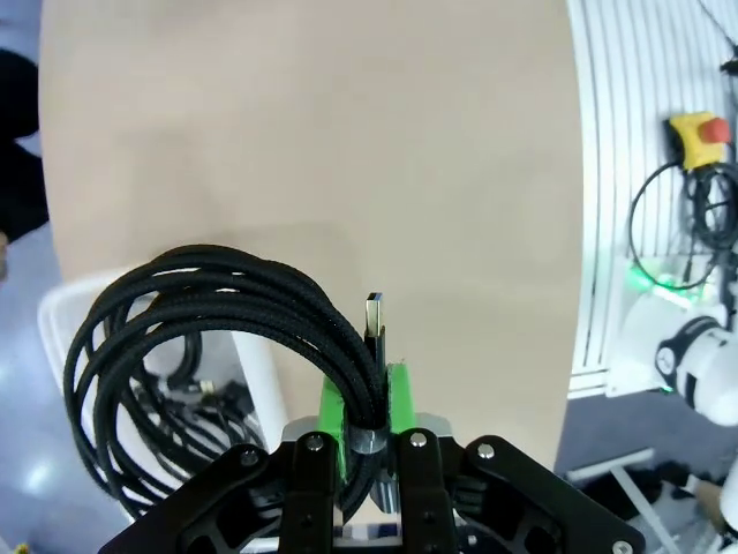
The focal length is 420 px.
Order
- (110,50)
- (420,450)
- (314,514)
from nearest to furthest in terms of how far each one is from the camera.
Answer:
1. (314,514)
2. (420,450)
3. (110,50)

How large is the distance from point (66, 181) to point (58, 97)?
10.2cm

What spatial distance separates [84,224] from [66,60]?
19.7 centimetres

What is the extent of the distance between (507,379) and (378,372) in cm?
35.4

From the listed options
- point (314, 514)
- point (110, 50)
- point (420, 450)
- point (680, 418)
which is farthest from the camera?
point (680, 418)

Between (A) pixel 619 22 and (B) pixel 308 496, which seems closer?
(B) pixel 308 496

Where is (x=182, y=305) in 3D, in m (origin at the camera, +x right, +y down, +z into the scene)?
(-0.055, 0.006, 0.117)

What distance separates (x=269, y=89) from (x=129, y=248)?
223 millimetres

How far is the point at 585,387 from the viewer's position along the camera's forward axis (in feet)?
2.04

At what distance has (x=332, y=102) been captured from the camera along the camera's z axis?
36.3 cm

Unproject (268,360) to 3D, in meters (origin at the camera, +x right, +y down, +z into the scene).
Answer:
(-0.102, 0.078, 0.420)

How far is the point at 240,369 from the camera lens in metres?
0.43

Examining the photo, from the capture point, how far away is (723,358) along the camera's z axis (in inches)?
14.96

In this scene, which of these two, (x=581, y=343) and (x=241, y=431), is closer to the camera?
(x=241, y=431)

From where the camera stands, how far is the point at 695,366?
416 mm

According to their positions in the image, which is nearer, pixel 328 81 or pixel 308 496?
pixel 308 496

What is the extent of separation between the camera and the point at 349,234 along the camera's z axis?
0.40 m

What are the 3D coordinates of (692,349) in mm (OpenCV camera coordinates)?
(431, 84, 429)

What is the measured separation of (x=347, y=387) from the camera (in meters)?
0.13

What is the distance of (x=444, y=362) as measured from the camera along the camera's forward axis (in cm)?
44.1

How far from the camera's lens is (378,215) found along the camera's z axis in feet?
1.29

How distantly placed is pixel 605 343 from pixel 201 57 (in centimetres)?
68.7

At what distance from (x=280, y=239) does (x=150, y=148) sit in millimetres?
169
